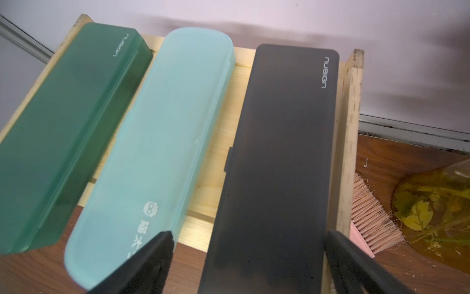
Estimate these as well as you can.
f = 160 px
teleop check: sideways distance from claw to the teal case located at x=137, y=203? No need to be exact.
Left by 8 cm.
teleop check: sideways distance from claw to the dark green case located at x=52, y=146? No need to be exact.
Left by 16 cm.
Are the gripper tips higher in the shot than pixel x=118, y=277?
Yes.
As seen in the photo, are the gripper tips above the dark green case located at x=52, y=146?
No.
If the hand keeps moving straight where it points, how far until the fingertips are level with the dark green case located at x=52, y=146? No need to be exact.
6 cm.
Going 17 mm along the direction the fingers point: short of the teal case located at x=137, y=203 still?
Yes.
